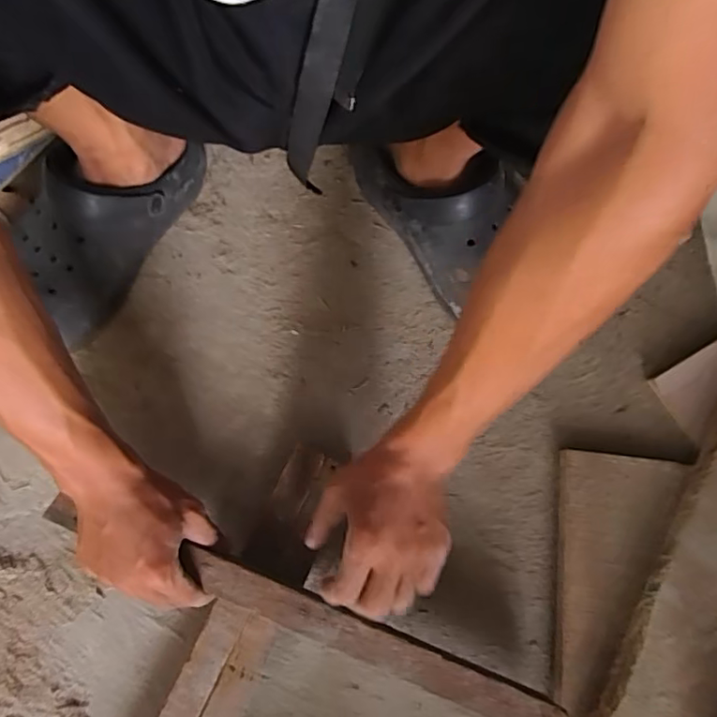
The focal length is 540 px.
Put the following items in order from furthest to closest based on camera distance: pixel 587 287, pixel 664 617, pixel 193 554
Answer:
pixel 664 617, pixel 193 554, pixel 587 287

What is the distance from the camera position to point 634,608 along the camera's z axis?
0.487 meters

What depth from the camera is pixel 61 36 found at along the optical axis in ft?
1.105

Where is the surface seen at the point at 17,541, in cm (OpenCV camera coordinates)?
(-31.5, 16.9, 47.1)

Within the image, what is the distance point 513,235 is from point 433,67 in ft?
0.431

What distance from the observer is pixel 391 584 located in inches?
15.37

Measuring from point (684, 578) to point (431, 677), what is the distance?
23.8 cm

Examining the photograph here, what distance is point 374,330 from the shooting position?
55.9 centimetres

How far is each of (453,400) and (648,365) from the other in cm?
31.4

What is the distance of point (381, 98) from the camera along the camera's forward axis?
369mm

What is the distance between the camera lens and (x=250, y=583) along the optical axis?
16.63 inches

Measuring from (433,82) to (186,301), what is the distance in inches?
12.41

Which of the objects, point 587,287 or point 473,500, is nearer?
point 587,287

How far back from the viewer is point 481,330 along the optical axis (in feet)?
1.017

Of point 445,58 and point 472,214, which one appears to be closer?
point 445,58

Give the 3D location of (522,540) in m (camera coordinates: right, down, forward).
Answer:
(0.150, 0.170, 0.517)

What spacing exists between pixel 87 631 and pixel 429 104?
20.12 inches

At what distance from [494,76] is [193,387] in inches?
14.31

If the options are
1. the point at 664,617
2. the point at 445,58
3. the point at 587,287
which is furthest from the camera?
the point at 664,617

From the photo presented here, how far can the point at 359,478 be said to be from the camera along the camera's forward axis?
0.398 meters

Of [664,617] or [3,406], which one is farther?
[664,617]

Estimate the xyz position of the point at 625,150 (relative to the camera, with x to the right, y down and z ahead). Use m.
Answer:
(0.105, -0.082, 0.230)

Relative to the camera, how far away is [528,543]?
0.517m
